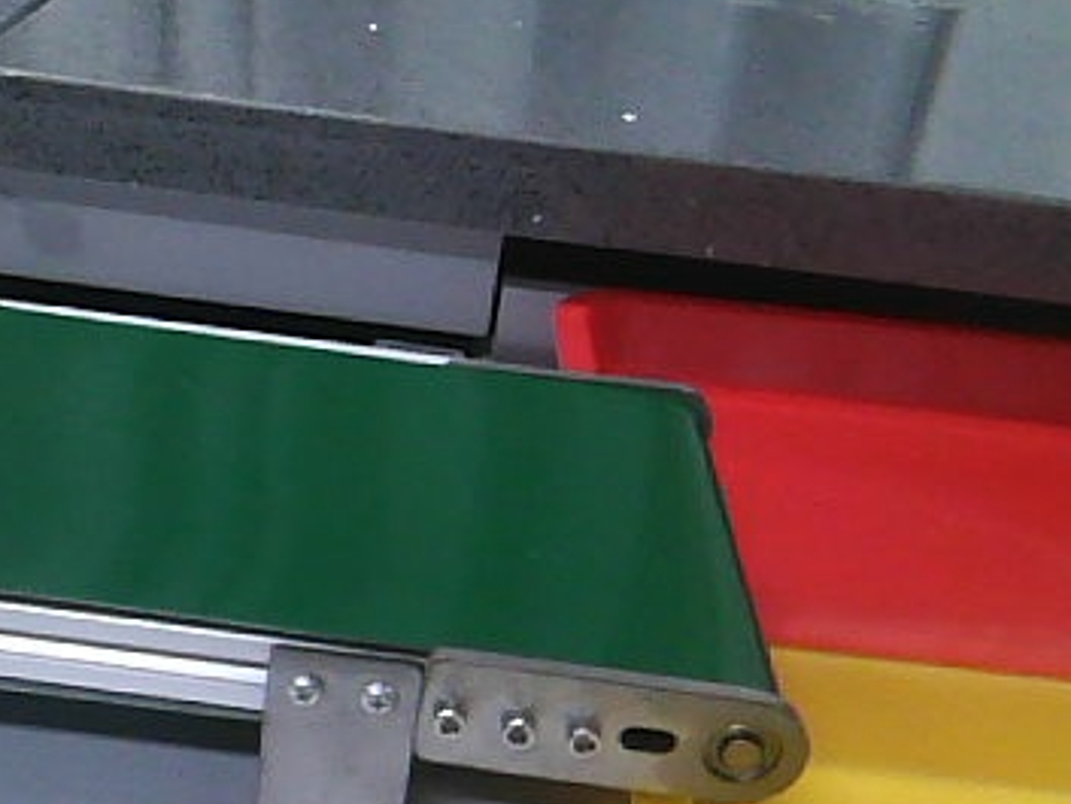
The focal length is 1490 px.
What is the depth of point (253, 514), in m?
0.36
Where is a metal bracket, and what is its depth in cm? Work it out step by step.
Position in the image: (338, 726)
Endpoints: (262, 765), (404, 783)
Apparent size = √((404 − 262)² + (783 − 765)²) = 143 px
True size ≈ 3.2 cm
Distance = focal length × true size ÷ apparent size = 1490 × 3.2 ÷ 143 = 33.3 cm
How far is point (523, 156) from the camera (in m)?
0.58
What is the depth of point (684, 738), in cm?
31.5
